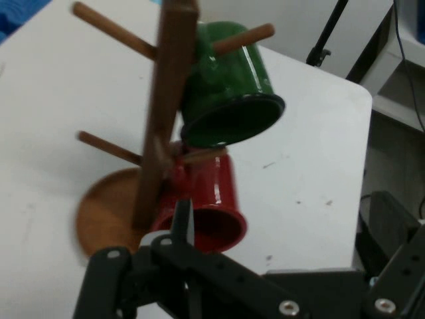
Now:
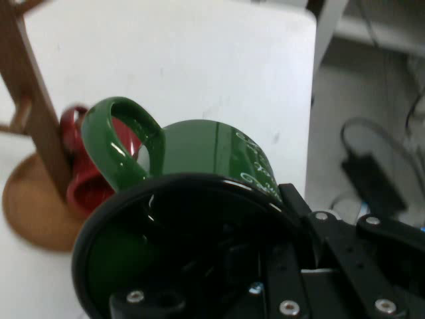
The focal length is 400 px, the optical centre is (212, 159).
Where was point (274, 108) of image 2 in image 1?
[331, 173]
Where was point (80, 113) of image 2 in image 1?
[185, 148]
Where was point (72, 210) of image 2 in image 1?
[141, 234]
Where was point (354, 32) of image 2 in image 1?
[386, 111]
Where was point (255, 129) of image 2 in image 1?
[312, 189]
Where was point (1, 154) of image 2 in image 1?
[78, 168]
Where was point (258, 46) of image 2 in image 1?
[319, 112]
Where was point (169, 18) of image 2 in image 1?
hidden
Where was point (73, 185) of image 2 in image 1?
[167, 214]
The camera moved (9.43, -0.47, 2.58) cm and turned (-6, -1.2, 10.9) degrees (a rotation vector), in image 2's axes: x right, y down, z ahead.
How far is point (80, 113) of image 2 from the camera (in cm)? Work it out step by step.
Same point in image 1: (185, 148)
Lens distortion: small
Corrected for the turn = (185, 148) rotated by (6, 1.2, -10.9) degrees = (188, 111)
Shift in x = 188 - 80 = 108 px
Pixels from centre = 188 - 212 = -24 px
Depth = (focal length * move right - pixels from centre * move ahead) / shift = (400 * 9.43 - (-24) * 2.58) / 108 = (3772 - (-61.92)) / 108 = 3833.92 / 108 = 35.5 cm
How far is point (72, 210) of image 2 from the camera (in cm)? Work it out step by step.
Same point in image 1: (141, 234)
Lens distortion: small
Corrected for the turn = (141, 234) rotated by (6, 1.2, -10.9) degrees = (162, 202)
Shift in x = 162 - 72 = 90 px
Pixels from centre = 162 - 212 = -50 px
Depth = (focal length * move right - pixels from centre * move ahead) / shift = (400 * 9.43 - (-50) * 2.58) / 90 = (3772 - (-129)) / 90 = 3901 / 90 = 43.3 cm
